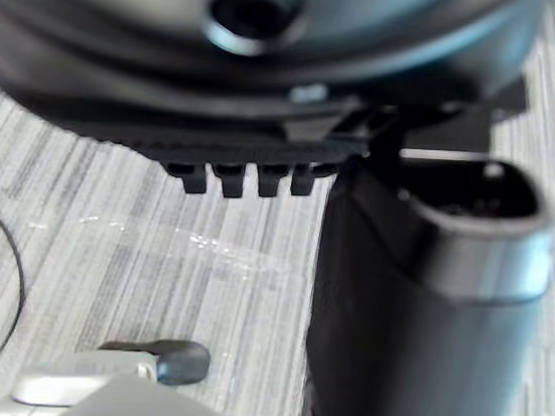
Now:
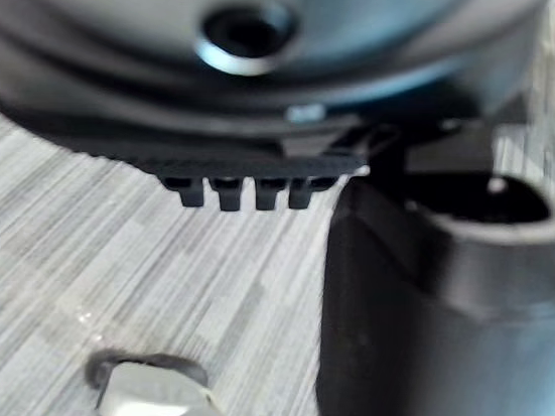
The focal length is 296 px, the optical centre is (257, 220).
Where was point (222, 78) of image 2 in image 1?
moved
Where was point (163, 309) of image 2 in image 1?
[289, 252]
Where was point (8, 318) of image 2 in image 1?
[183, 290]
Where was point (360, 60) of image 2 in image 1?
moved
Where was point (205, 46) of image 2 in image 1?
moved
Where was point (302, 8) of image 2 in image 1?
moved
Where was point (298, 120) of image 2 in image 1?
moved
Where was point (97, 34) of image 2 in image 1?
on the gripper
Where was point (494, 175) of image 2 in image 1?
on the gripper
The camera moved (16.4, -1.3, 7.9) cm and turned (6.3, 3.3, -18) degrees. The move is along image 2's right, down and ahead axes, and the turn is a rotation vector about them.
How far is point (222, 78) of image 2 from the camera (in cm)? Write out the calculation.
Same point in image 1: it moved, so can't triangulate
Depth by eye ≈ 4.7 cm
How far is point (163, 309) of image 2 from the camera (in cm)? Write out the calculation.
Same point in image 1: (289, 252)
Lens distortion: small
With the camera's turn undone = (289, 252) rotated by (-6.3, -3.3, 18) degrees = (256, 291)
Disparity in x = 256 − 163 = 93 px
Pixels from centre = 256 − 257 = -1 px
Depth = (focal length × move right − pixels from centre × move ahead) / disparity = (296 × 16.4 − (-1) × 7.9) / 93 = (4854.4 − (-7.9)) / 93 = 4862.3 / 93 = 52.3 cm
